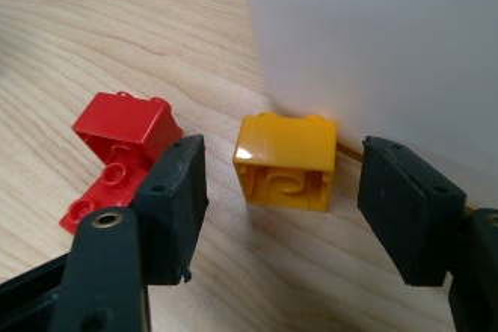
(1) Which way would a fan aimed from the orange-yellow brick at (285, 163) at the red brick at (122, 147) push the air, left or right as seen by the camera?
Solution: Left
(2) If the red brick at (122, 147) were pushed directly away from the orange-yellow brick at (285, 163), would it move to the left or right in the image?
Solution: Left
